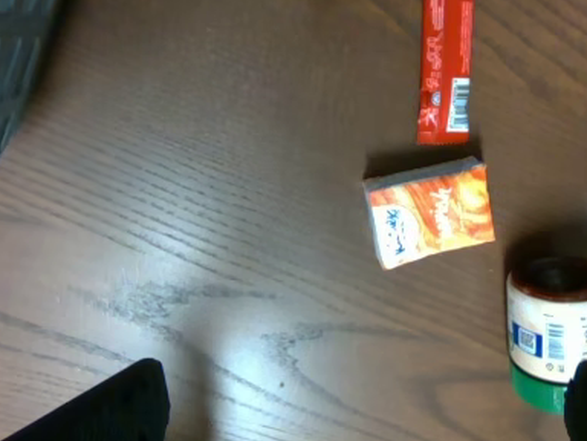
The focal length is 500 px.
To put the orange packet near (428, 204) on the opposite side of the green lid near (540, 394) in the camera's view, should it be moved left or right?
right
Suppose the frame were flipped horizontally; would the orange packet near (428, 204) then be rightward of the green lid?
yes
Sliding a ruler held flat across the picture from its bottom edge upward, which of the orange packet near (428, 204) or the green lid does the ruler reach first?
the green lid
